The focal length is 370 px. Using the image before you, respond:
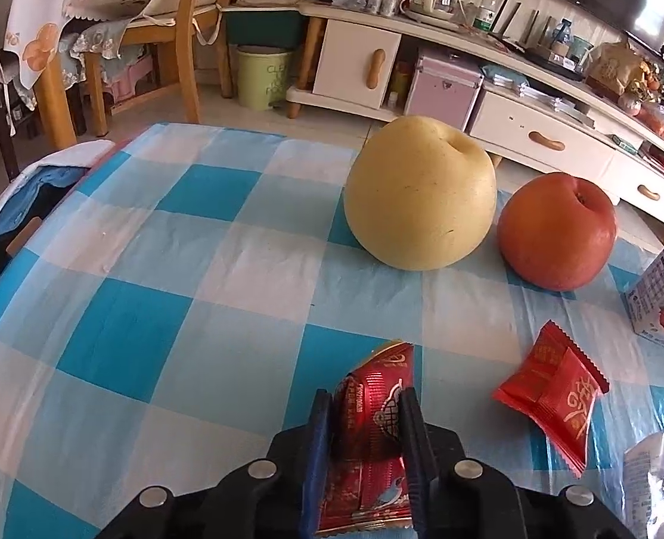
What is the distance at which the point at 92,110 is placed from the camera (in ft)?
3.532

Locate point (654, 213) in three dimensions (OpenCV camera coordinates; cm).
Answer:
(137.2, -29.4, 111.1)

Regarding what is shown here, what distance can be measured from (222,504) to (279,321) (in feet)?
0.347

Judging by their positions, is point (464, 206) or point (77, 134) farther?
point (77, 134)

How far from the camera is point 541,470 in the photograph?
125 millimetres

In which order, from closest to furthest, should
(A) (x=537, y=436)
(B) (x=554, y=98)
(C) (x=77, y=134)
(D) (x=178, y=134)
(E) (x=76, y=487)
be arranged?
1. (E) (x=76, y=487)
2. (A) (x=537, y=436)
3. (D) (x=178, y=134)
4. (B) (x=554, y=98)
5. (C) (x=77, y=134)

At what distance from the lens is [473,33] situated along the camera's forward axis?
100.9 centimetres

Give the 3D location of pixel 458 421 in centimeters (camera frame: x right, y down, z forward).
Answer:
(5.4, 6.5, 14.0)

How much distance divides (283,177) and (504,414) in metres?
0.197

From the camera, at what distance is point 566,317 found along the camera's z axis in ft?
0.625

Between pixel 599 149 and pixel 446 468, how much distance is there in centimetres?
142.6

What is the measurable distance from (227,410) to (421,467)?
85mm

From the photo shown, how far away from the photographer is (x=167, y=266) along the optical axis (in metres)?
0.178

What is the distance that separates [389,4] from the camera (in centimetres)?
91.5

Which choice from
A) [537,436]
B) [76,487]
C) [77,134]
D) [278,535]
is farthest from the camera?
[77,134]

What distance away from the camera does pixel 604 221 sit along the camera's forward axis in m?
0.166

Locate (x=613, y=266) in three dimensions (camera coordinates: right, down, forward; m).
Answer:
(0.231, -0.009, 0.237)

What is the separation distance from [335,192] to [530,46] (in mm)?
1372

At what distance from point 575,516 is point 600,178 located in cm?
148.6

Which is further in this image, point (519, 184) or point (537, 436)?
point (519, 184)

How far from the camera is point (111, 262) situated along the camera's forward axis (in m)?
0.175

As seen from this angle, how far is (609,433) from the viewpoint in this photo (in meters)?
0.138

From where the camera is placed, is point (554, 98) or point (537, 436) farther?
point (554, 98)
